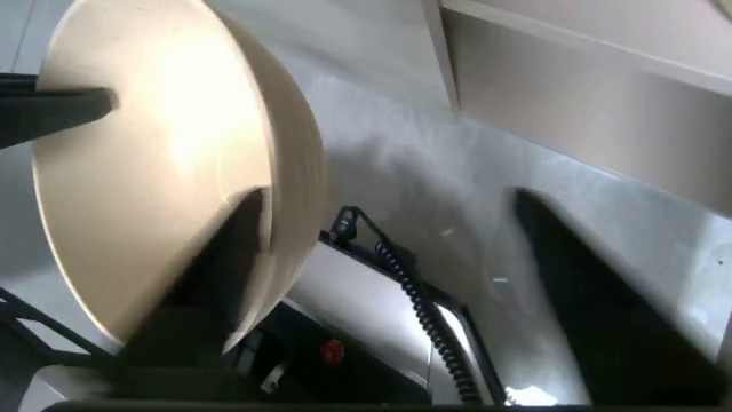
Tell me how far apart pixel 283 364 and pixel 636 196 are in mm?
581

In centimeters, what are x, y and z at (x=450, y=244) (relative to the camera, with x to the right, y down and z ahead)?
(15.3, 6.8, 66.0)

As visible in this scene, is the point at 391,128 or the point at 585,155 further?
the point at 391,128

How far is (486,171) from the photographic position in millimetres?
629

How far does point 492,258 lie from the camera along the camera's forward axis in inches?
24.99

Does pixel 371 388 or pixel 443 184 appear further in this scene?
pixel 443 184

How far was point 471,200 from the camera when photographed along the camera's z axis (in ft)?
2.101

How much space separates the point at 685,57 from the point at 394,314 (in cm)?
34.8

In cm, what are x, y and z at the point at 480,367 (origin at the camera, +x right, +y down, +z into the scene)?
(13.3, 18.4, 42.2)

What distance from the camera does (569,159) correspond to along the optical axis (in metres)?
0.581

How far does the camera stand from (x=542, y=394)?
61.3cm

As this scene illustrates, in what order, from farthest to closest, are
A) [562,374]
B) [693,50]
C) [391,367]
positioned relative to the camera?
[562,374] > [391,367] > [693,50]

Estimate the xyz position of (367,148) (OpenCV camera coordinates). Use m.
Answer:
(0.008, -0.108, 0.703)

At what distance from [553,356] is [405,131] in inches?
17.88

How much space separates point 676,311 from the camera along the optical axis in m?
0.551

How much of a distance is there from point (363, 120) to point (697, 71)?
21.34 inches

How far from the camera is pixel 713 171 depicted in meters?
0.425

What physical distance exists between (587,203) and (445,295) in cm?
30.4

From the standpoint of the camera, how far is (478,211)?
0.637 metres

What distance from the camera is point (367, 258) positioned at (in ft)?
1.543

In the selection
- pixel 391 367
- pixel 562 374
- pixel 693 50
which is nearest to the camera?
pixel 693 50

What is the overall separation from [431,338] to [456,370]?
0.043 metres

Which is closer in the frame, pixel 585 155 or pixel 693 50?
pixel 693 50
